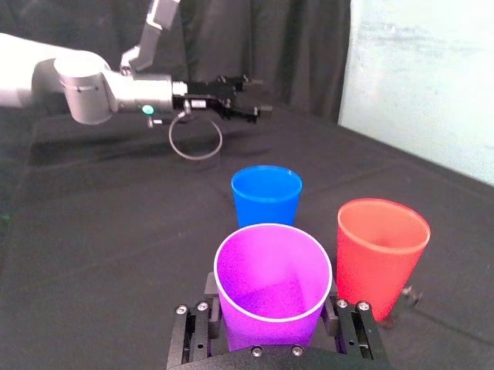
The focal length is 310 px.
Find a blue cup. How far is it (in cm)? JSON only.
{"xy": [266, 190], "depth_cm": 31.4}
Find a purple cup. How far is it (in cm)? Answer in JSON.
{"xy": [273, 274], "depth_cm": 18.4}
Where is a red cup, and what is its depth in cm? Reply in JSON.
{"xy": [383, 235], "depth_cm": 25.6}
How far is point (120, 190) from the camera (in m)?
0.427
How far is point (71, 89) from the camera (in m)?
0.401
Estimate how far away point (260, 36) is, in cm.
87.6
